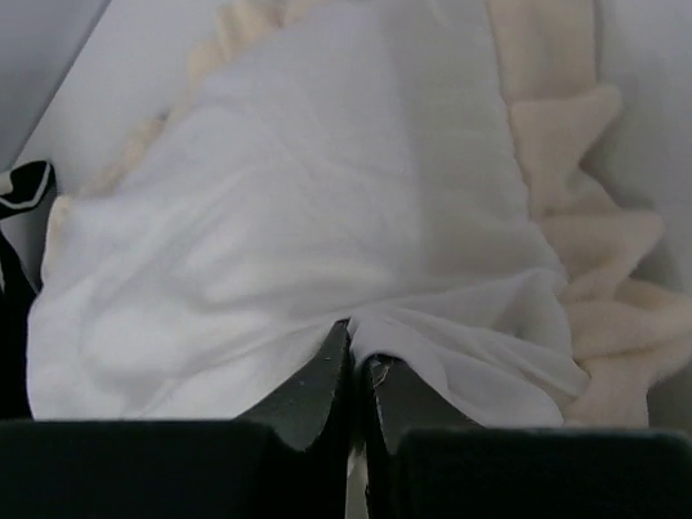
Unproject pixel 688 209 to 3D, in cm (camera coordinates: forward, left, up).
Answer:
(16.0, -11.3, 1.7)

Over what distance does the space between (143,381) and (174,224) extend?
0.257 feet

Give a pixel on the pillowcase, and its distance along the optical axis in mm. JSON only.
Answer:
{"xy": [333, 177], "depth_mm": 208}

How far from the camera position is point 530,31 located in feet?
0.631

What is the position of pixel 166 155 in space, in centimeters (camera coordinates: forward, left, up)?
(27.4, 9.6, 5.6)

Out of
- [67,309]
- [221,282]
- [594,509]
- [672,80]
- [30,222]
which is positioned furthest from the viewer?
[30,222]

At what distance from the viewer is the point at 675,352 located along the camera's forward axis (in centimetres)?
15.4

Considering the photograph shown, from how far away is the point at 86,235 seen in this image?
31.7cm

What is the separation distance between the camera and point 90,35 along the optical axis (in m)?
0.502

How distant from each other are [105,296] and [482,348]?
22.7 cm

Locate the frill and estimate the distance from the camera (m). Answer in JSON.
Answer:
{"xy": [565, 138], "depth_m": 0.182}

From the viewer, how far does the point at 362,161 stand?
20.2 cm

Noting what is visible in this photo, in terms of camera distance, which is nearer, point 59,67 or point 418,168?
point 418,168

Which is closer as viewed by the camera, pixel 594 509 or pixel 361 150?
pixel 594 509

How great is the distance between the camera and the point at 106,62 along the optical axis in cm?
46.2

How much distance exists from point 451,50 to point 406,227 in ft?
0.255

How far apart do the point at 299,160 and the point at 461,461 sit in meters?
0.195

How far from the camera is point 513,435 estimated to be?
3.4cm

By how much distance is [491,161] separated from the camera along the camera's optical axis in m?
0.190
